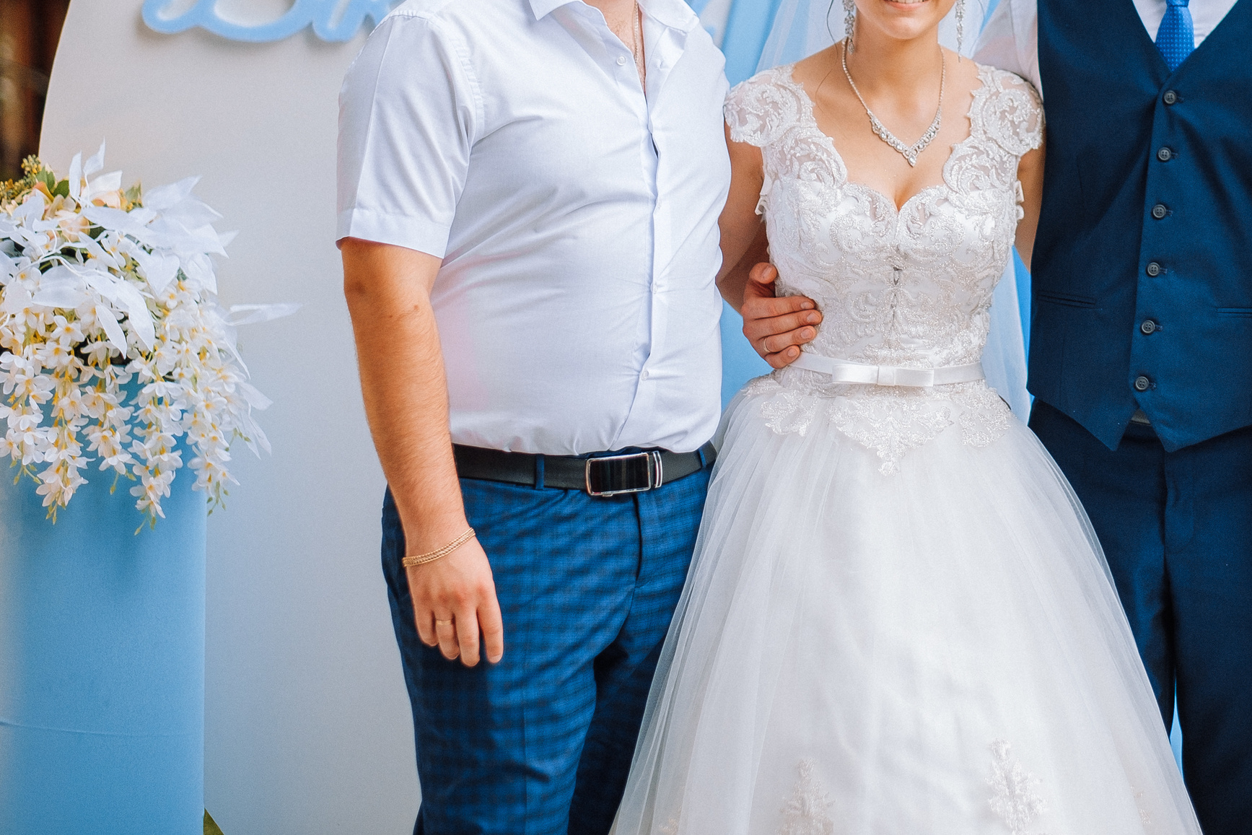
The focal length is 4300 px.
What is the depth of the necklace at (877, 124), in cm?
471.0
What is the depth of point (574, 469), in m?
4.732
